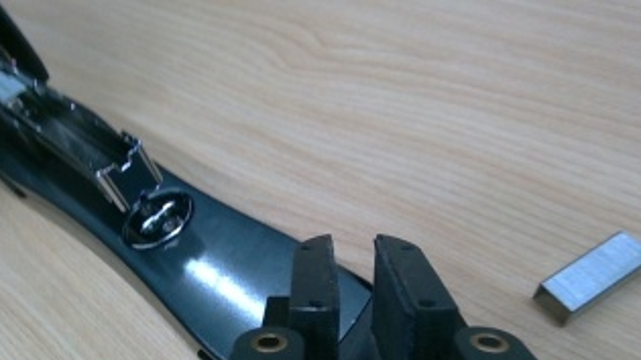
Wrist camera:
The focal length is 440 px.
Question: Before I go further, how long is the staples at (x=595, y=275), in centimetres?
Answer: around 3.7 cm

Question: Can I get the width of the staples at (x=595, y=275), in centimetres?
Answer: around 1.3 cm

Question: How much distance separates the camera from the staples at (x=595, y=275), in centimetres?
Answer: around 13.5 cm

